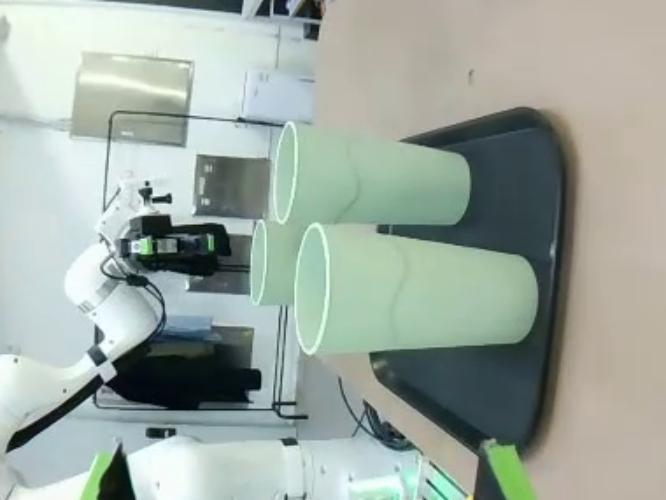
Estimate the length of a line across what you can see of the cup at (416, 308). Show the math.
Actual size ≈ 7.0 cm
Opposite edges: (416, 241), (416, 348)
Size in the image = 348 - 241 = 107 px
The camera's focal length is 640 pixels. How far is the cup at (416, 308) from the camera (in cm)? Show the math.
Distance = focal length * actual size / size in the image = 640 * 7.0 / 107 = 41.9 cm
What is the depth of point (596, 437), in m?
0.35
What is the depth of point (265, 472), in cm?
91.3
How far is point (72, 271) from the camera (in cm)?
103.5
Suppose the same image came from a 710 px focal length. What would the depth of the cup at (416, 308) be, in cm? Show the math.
Distance = focal length * actual size / size in the image = 710 * 7.0 / 107 = 46.4 cm
